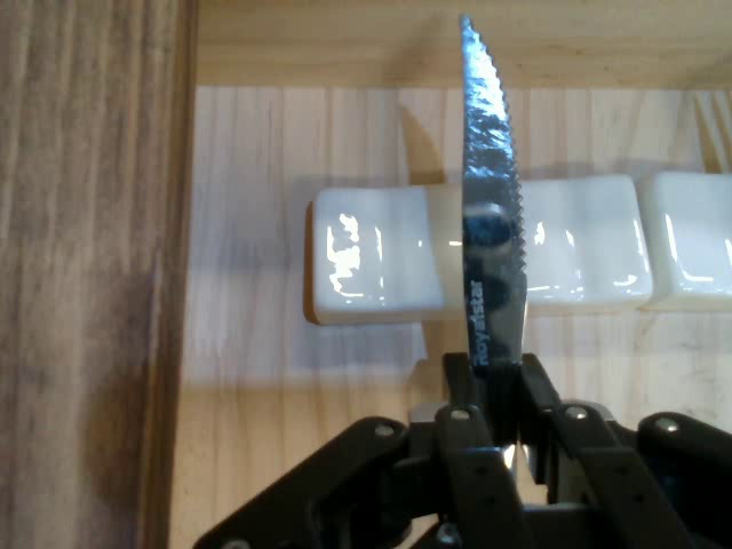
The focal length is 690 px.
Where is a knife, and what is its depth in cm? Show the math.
Position in the image: (494, 277)
Edge pixels: (463, 231), (521, 229)
Apparent size = √((521 − 463)² + (231 − 229)²) = 58 px
Physical size ≈ 1.4 cm
Distance = focal length × physical size / apparent size = 690 × 1.4 / 58 = 16.7 cm
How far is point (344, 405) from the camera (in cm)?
22.5
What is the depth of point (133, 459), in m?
0.120
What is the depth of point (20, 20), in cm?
13.5
